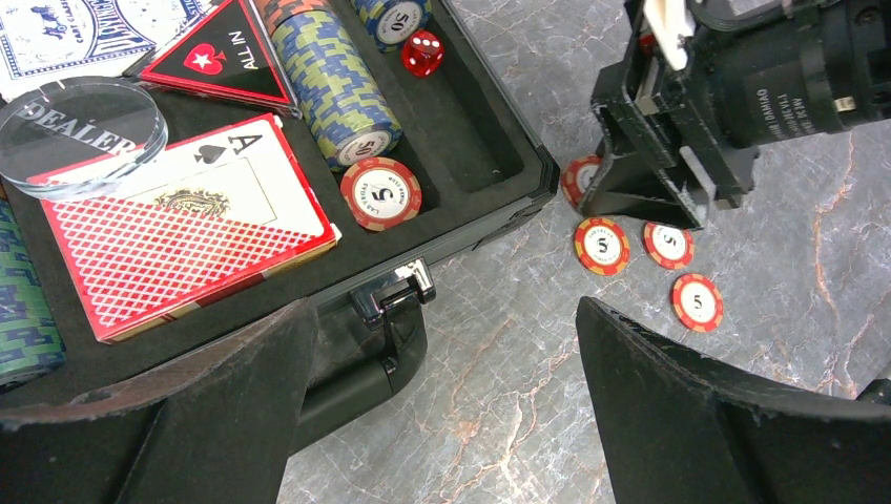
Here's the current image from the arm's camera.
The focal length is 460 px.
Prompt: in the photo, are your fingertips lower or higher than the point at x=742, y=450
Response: higher

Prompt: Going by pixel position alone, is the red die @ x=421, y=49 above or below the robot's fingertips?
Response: above

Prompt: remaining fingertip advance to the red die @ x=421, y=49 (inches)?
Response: approximately 6 in

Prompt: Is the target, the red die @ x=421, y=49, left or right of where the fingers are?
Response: left

